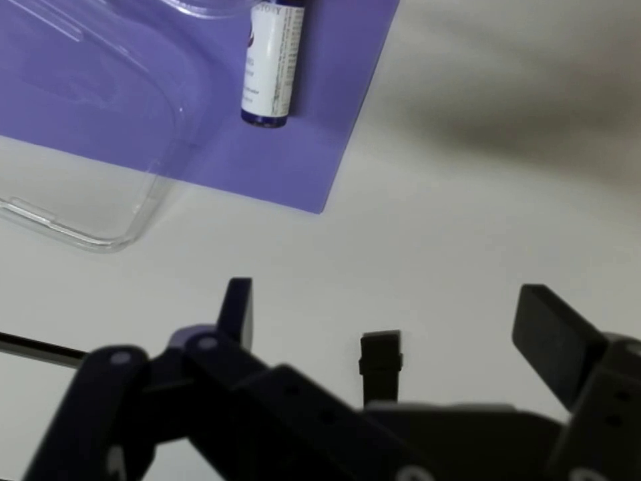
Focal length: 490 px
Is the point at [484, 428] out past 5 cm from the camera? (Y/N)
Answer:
Y
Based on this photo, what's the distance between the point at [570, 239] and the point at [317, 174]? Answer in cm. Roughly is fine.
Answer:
17 cm
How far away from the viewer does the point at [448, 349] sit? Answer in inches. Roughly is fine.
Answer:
14 in
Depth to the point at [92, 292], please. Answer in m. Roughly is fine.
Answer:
0.31 m
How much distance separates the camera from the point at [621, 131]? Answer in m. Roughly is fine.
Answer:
0.28 m
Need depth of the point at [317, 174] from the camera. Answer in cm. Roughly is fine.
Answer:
28 cm
